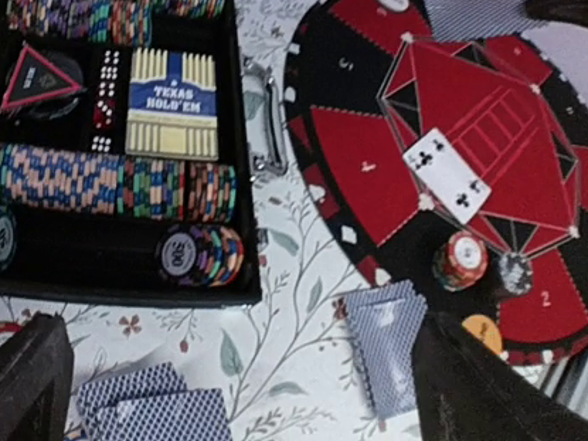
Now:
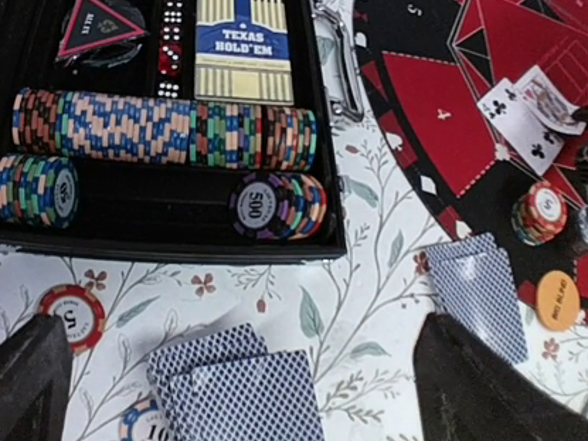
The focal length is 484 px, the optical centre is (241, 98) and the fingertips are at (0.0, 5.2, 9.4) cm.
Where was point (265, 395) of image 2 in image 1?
[184, 428]
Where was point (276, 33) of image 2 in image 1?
[205, 90]
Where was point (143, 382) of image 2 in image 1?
[74, 413]
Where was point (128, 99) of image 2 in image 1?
[62, 154]
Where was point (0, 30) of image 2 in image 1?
out of view
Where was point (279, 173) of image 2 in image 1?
[200, 225]
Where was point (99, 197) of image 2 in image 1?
[36, 242]
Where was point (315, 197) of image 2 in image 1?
[232, 248]
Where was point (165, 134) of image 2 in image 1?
[94, 187]
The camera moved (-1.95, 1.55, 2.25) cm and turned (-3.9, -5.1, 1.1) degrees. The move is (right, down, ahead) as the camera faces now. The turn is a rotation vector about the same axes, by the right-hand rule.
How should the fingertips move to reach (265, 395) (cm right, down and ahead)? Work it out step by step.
Match in image 1: (184, 428)
Lens distortion: too large to triangulate
Depth by eye ≈ 21.5 cm
Right of the camera ≈ 1.2 cm
Down from the camera ≈ 15.1 cm
From the fingertips = (right, down, depth) - fingertips = (1.2, 15.1, 21.5) - (0.0, 5.2, 9.4) = (1.2, 9.9, 12.1) cm
If I closed now, would that point be between the fingertips? no
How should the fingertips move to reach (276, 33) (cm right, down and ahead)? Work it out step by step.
Match in image 1: (205, 90)
Lens distortion: small
Corrected for the turn = (205, 90) rotated by (3.9, 5.1, -1.1) degrees = (248, 57)
Shift in x = 248 - 276 = -28 px
Pixels from centre = 248 - 241 = 7 px
Depth = (focal length × move right - pixels from centre × move ahead) / shift = (484 × (-1.95) - 7 × 2.25) / (-28) = (-943.8 - 15.75) / (-28) = -959.55 / (-28) = 34.3 cm
Right of the camera = (x - centre x) × depth / focal length = (276 - 241) × 34.3 / 484 = 2.5 cm
Down from the camera = (y - centre y) × depth / focal length = (33 - 98) × 34.3 / 484 = -4.6 cm
From the fingertips = (right, down, depth) - fingertips = (2.5, -4.6, 34.3) - (0.0, 5.2, 9.4) = (2.5, -9.8, 24.9) cm
If I closed now, would that point be between the fingertips? no
